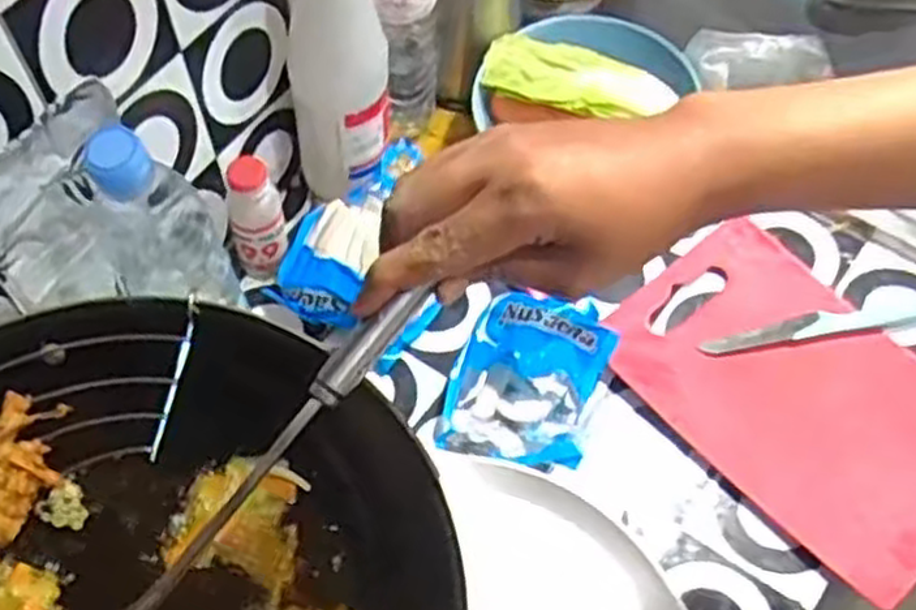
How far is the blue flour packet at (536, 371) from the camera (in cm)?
67.5
